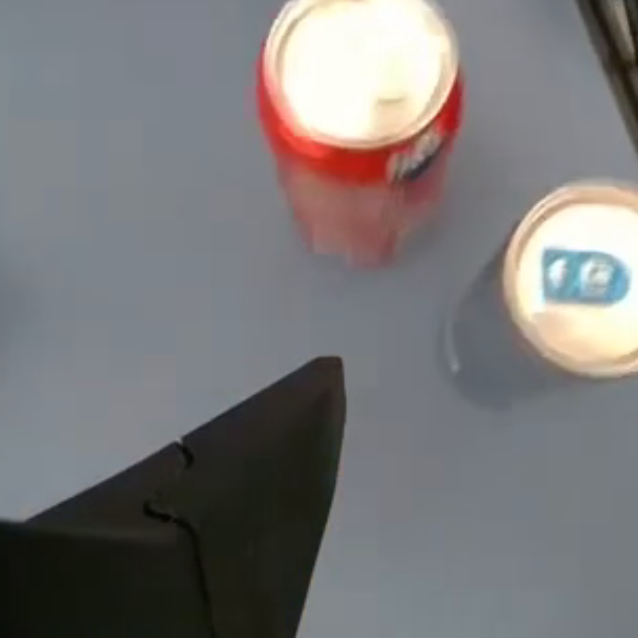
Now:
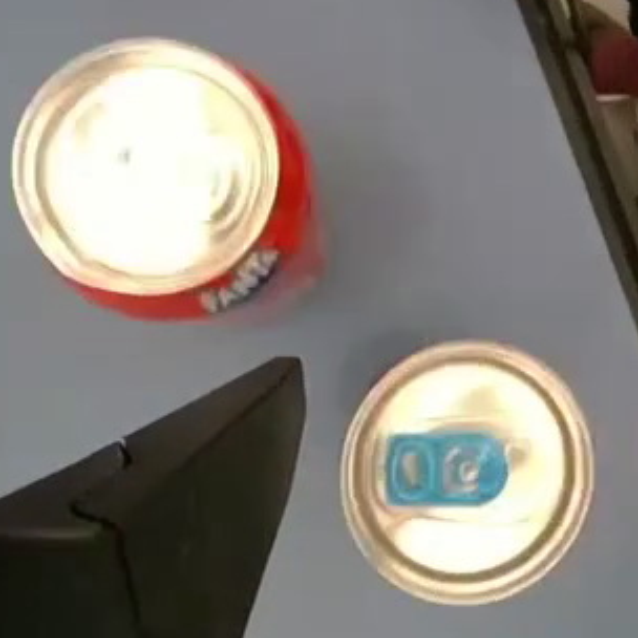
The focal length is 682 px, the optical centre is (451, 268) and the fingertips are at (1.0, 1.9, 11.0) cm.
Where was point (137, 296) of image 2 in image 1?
[337, 148]
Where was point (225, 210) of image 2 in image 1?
[406, 96]
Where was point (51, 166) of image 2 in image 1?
[292, 41]
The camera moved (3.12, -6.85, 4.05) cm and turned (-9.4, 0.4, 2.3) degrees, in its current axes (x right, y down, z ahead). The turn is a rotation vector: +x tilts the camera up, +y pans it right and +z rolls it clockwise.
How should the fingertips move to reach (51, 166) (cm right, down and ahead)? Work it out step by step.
Match in image 1: (292, 41)
Lens distortion: small
Corrected for the turn = (292, 41) rotated by (9.4, -0.4, -2.3) degrees = (263, -85)
Shift in y = -85 - 166 = -251 px
Pixels from centre = -85 - 268 = -353 px
Depth = (focal length * move down - pixels from centre * move ahead) / shift = (682 * (-6.85) - (-353) * 4.05) / (-251) = (-4671.7 - (-1429.65)) / (-251) = -3242.05 / (-251) = 12.9 cm
Right of the camera = (x - centre x) * depth / focal length = (51 - 451) * 12.9 / 682 = -7.6 cm
Down from the camera = (y - centre y) * depth / focal length = (166 - 268) * 12.9 / 682 = -1.9 cm
From the fingertips = (right, down, depth) - fingertips = (-7.6, -1.9, 12.9) - (1.0, 1.9, 11.0) = (-8.6, -3.8, 1.9) cm
Between the fingers? no
